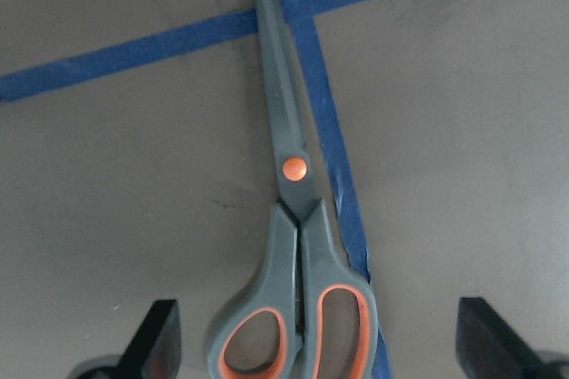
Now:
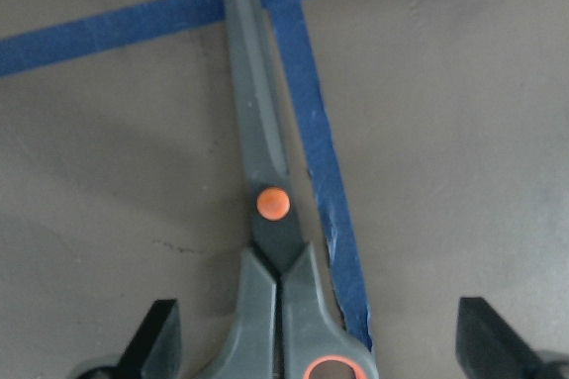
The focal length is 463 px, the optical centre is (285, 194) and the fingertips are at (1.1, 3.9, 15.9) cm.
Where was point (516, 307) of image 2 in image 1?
[482, 251]
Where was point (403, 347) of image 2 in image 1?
[395, 281]
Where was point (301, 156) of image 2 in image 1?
[314, 133]
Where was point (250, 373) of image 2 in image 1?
[278, 298]
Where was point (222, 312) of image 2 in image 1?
[256, 253]
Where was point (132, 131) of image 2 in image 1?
[189, 117]
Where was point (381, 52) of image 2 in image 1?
[374, 53]
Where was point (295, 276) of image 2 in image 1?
[311, 224]
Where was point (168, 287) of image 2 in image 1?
[215, 234]
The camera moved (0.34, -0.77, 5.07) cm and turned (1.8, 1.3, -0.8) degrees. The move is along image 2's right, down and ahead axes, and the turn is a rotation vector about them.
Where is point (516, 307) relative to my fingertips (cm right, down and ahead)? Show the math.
Match in image 1: (482, 251)
Lens distortion: small
With the camera's turn undone = (482, 251) rotated by (-1.8, -1.3, 0.8) degrees = (470, 268)
Parallax in x = 470 - 516 = -46 px
Pixels from centre = 470 - 285 = 185 px
Depth = (focal length * move right - pixels from centre * move ahead) / parallax = (463 * 0.34 - 185 * 5.07) / (-46) = (157.42 - 937.95) / (-46) = -780.53 / (-46) = 17.0 cm
Right of the camera = (x - centre x) * depth / focal length = (516 - 285) * 17.0 / 463 = 8.5 cm
Down from the camera = (y - centre y) * depth / focal length = (307 - 194) * 17.0 / 463 = 4.1 cm
Offset = (right, down, depth) - fingertips = (8.5, 4.1, 17.0) - (1.1, 3.9, 15.9) = (7.4, 0.2, 1.1) cm
Between the fingers? no
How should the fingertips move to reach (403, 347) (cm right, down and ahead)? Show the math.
Match in image 1: (395, 281)
Lens distortion: small
With the camera's turn undone = (395, 281) rotated by (-1.8, -1.3, 0.8) degrees = (383, 297)
Parallax in y = 297 - 347 = -50 px
Pixels from centre = 297 - 194 = 103 px
Depth = (focal length * move down - pixels from centre * move ahead) / parallax = (463 * (-0.77) - 103 * 5.07) / (-50) = (-356.51 - 522.21) / (-50) = -878.72 / (-50) = 17.6 cm
Right of the camera = (x - centre x) * depth / focal length = (403 - 285) * 17.6 / 463 = 4.5 cm
Down from the camera = (y - centre y) * depth / focal length = (347 - 194) * 17.6 / 463 = 5.8 cm
Offset = (right, down, depth) - fingertips = (4.5, 5.8, 17.6) - (1.1, 3.9, 15.9) = (3.4, 1.9, 1.7) cm
Between the fingers? no
